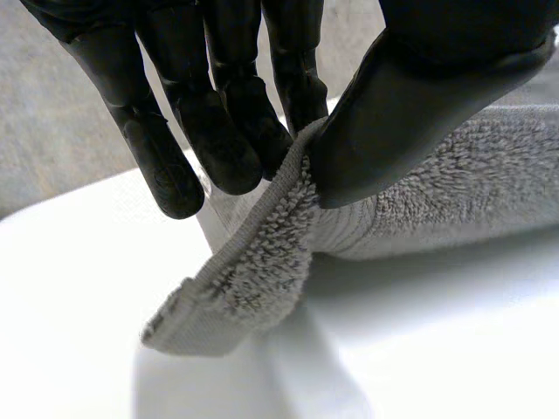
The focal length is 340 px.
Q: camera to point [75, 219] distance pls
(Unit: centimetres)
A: Approximately 45.9 cm
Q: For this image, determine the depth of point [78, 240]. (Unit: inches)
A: Approximately 16.0 in
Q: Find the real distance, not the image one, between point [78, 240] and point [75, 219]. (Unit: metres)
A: Approximately 0.069 m
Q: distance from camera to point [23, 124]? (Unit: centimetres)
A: Approximately 51.4 cm
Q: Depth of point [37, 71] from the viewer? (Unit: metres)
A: Approximately 0.497 m
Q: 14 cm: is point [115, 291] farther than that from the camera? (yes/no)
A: Yes
